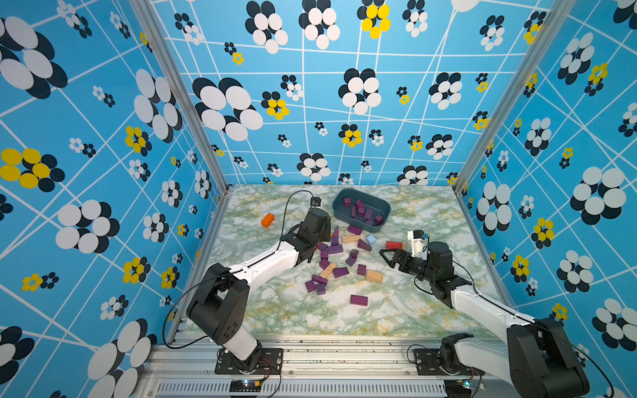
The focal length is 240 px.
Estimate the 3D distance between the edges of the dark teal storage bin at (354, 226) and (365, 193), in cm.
18.6
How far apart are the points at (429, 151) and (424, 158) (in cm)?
4.2
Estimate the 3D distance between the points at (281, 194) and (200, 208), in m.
0.363
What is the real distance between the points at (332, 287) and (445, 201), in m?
0.698
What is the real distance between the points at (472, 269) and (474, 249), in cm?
9.6
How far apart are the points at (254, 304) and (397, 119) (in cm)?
90.0
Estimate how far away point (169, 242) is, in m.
0.842
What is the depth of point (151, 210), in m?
0.769
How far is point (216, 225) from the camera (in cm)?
111.7
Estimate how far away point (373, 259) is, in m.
0.981
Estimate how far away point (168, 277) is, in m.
0.851
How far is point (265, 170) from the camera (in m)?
1.197
